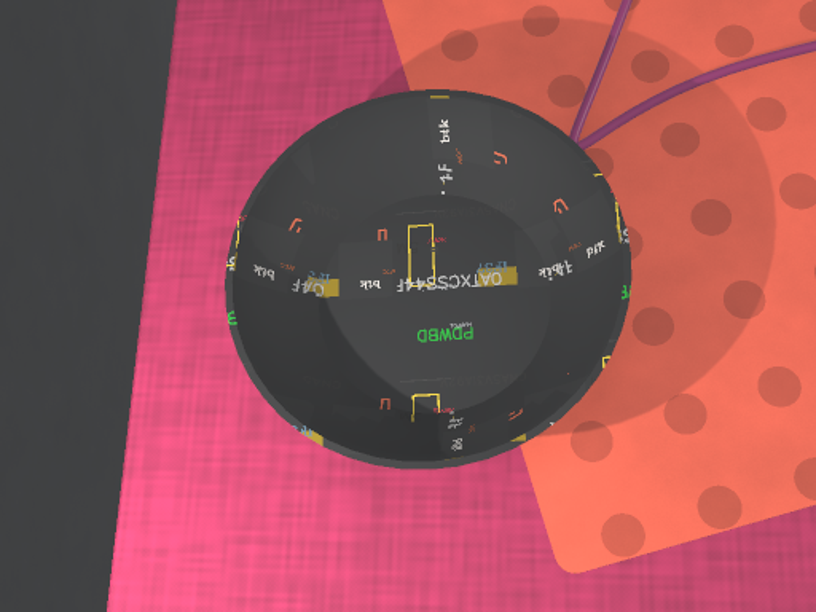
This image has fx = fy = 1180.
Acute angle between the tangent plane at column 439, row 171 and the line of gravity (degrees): 43
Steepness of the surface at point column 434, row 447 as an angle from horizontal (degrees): 53
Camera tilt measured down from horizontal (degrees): 69
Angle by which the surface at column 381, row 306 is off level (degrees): 0
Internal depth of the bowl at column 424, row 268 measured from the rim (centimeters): 4.6
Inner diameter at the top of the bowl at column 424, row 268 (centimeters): 19.7
